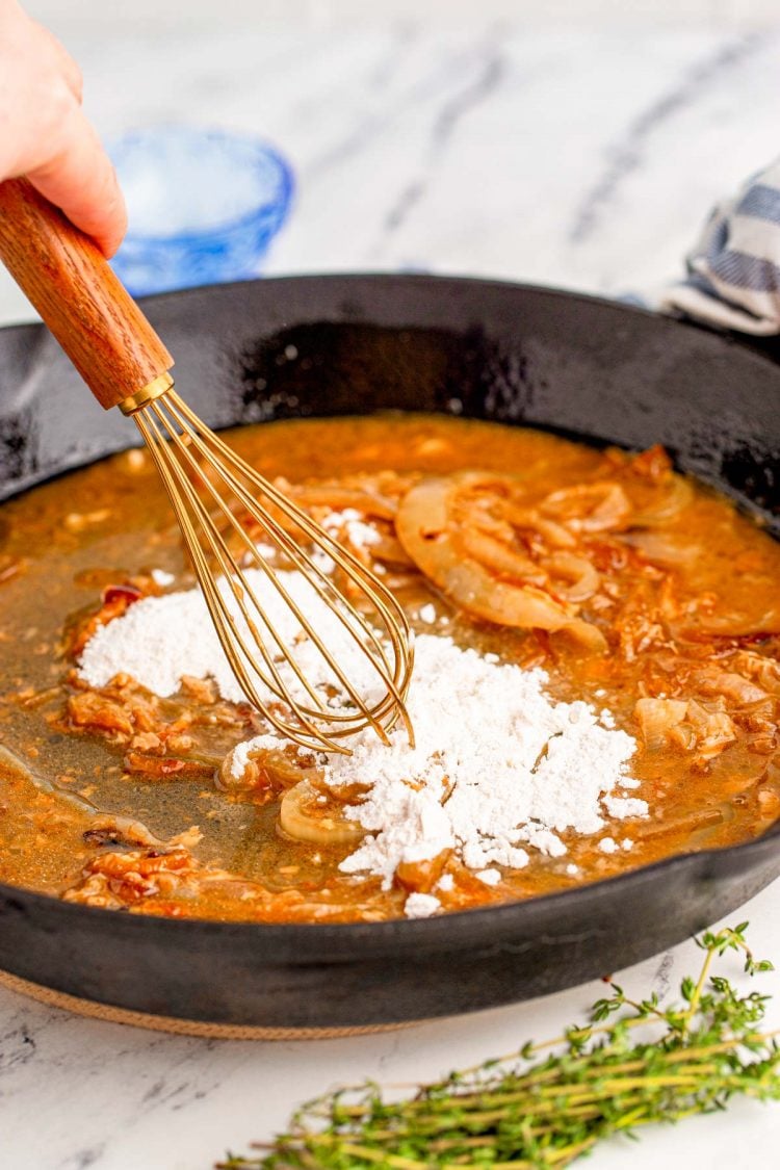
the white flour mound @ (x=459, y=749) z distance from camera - 63.4 cm
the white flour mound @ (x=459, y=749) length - 16.6 cm
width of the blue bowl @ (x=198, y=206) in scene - 8.9 cm
